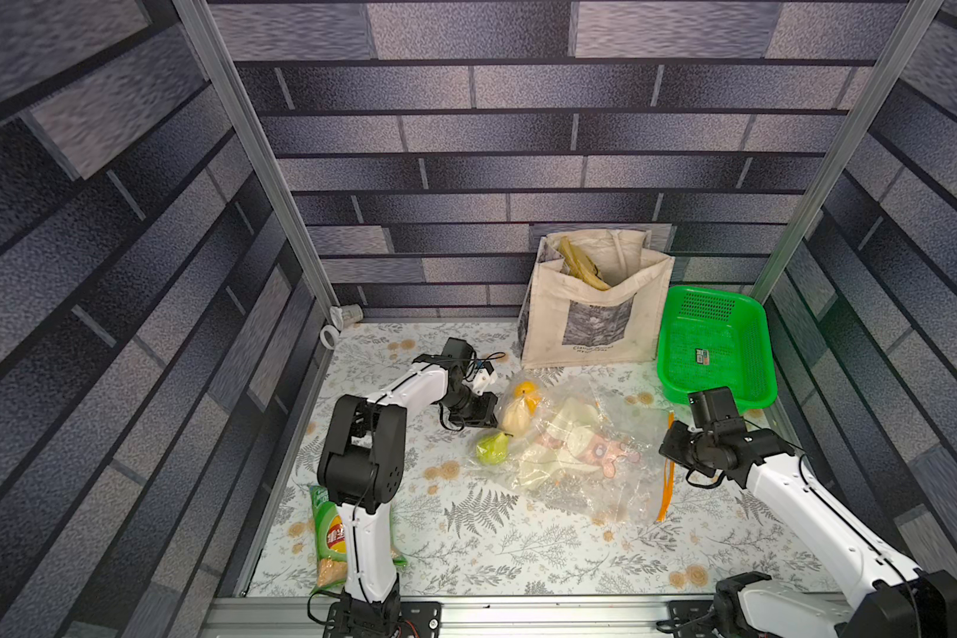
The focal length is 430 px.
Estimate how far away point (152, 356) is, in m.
0.639
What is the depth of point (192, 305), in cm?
71.6
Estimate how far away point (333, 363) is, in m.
1.140
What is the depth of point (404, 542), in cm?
85.1
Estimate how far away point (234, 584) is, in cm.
83.9
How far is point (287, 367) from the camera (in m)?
1.017
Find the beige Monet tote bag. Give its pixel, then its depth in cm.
(563, 320), 99.5 cm
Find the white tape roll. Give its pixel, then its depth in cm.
(341, 316), 117.2 cm
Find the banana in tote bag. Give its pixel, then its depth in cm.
(580, 264), 96.5 cm
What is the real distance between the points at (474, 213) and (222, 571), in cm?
89.9
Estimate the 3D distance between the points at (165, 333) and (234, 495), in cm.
35.1
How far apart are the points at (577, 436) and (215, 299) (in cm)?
73.2
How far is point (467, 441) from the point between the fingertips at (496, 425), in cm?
8.3
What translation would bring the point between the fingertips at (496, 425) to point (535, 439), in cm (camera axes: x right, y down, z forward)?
8.8, 3.0, -1.9
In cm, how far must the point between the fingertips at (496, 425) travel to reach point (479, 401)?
10.7
